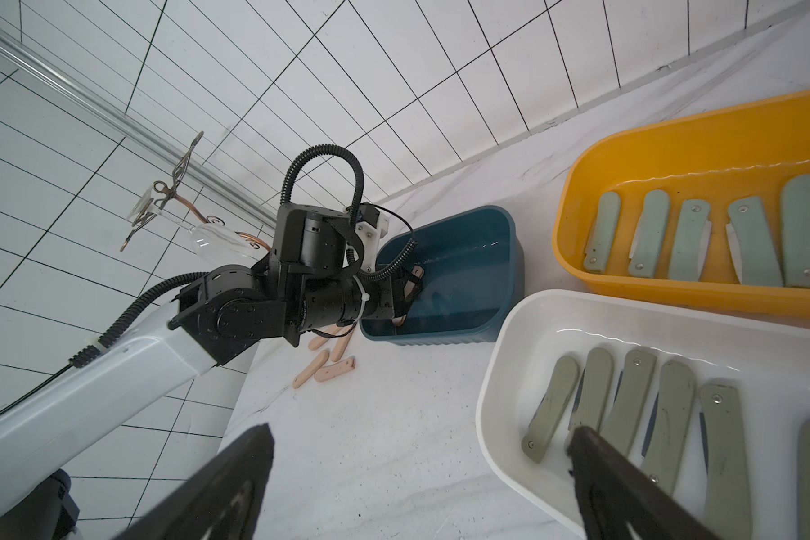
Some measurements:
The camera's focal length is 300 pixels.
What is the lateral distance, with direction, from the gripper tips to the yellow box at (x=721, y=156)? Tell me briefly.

Probably 28.8 cm to the right.

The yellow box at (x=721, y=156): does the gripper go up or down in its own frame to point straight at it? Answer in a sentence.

Shift up.

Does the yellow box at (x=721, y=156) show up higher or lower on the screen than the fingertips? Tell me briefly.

In the picture, the yellow box at (x=721, y=156) appears higher than the fingertips.

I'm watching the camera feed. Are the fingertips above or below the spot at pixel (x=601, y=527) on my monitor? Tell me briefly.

In the photo, the fingertips are above the spot at pixel (x=601, y=527).

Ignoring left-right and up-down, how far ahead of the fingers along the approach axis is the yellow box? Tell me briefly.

Something like 24.5 cm.

